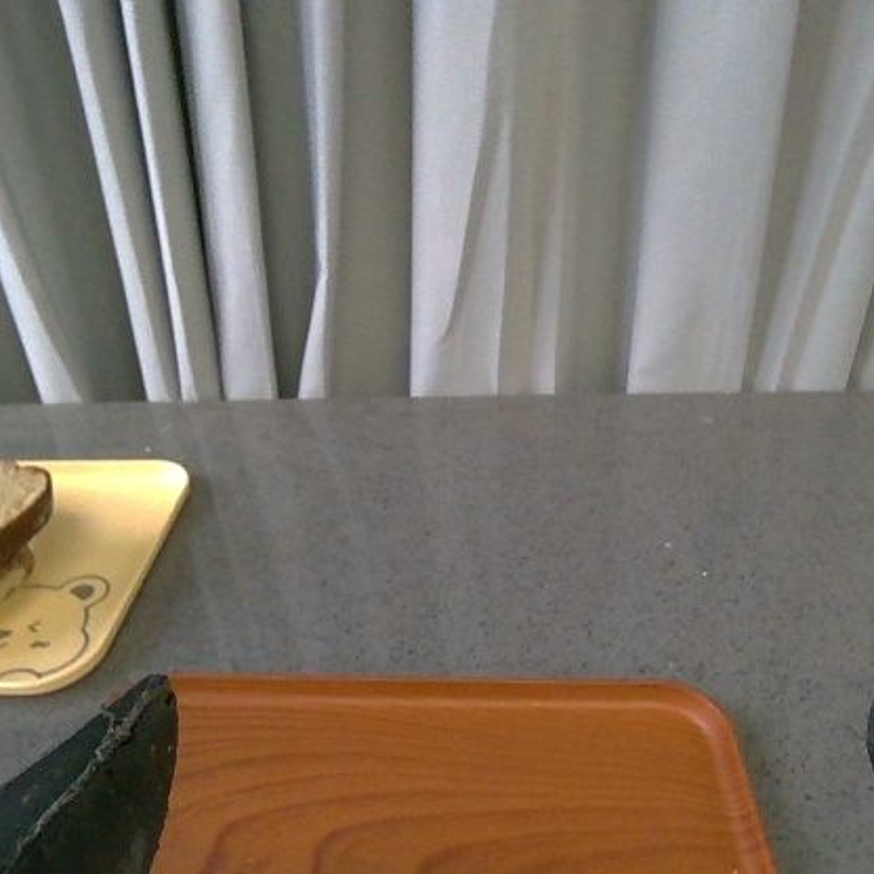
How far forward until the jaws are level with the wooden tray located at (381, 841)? 16.4 centimeters
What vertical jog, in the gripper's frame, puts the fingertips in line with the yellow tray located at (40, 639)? down 22.7 centimeters
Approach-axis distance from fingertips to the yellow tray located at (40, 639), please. 29.5 centimeters
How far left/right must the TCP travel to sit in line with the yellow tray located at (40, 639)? left 24.3 centimeters
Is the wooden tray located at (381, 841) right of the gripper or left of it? left
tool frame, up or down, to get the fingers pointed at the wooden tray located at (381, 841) down
